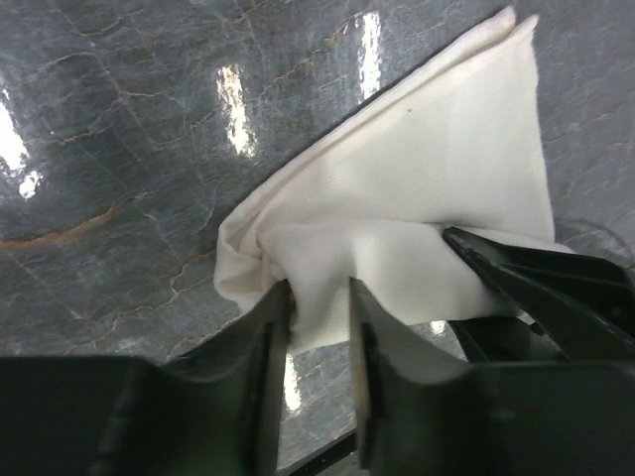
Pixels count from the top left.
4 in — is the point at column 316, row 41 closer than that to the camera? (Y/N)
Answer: N
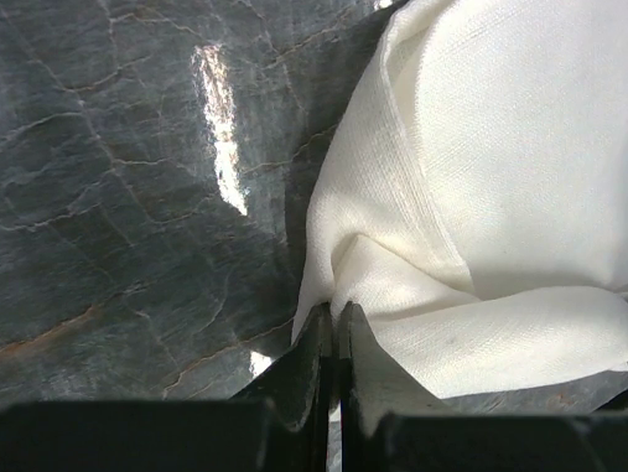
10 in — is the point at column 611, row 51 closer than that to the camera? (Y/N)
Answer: Y
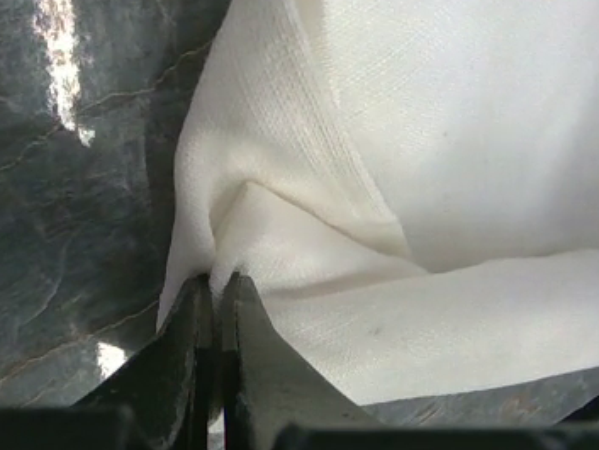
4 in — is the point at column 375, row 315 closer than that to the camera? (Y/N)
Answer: N
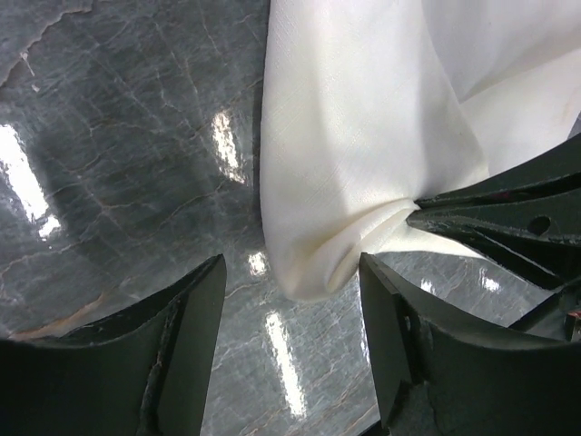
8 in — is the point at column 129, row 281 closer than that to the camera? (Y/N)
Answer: Y
